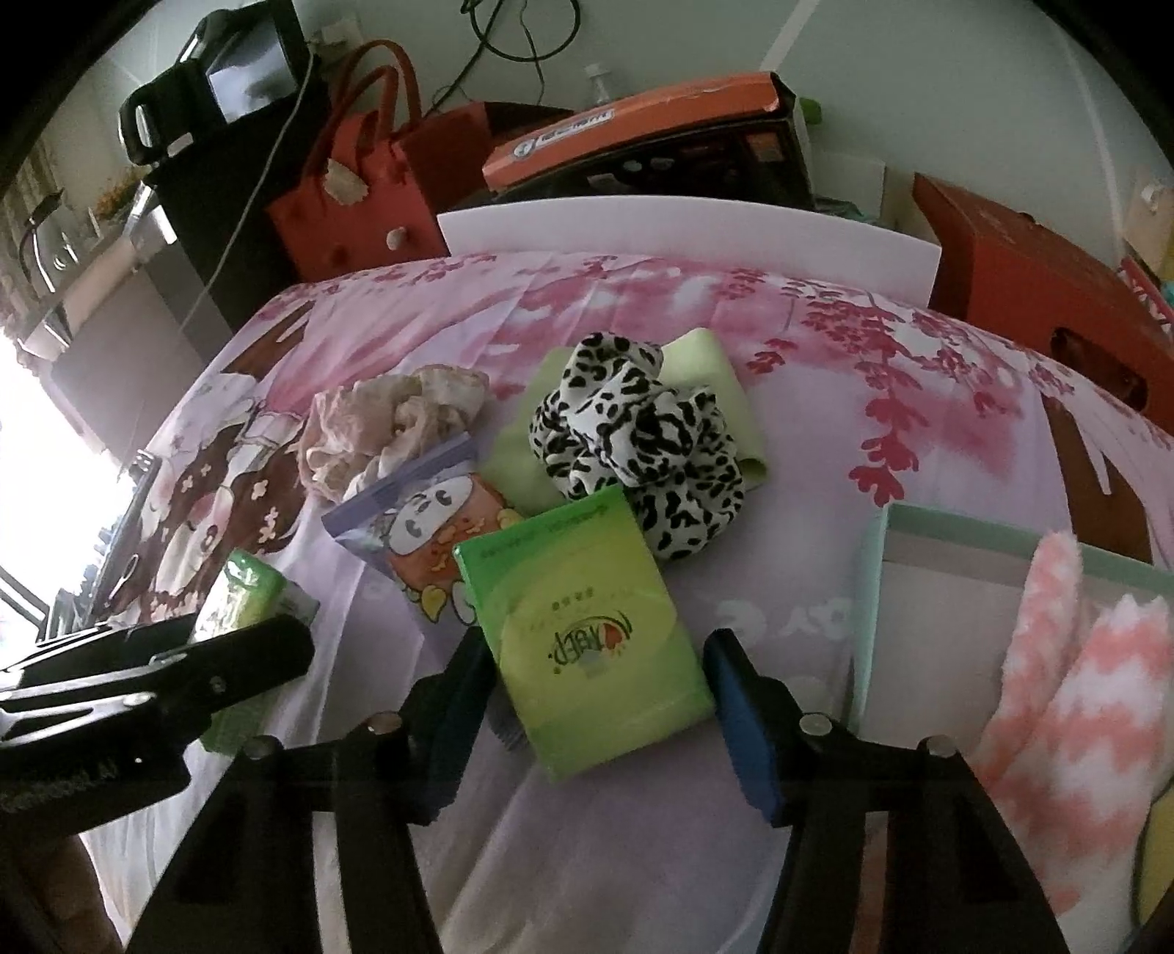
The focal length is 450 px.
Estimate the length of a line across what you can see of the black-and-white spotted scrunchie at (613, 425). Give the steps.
Actual size ≈ 6.5 cm
Edge pixels: (559, 386), (739, 506)
Size in the image = √((739 − 559)² + (506 − 386)²) = 216 px
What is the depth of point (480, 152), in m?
0.337
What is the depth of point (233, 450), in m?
0.228
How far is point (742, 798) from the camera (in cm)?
10.0
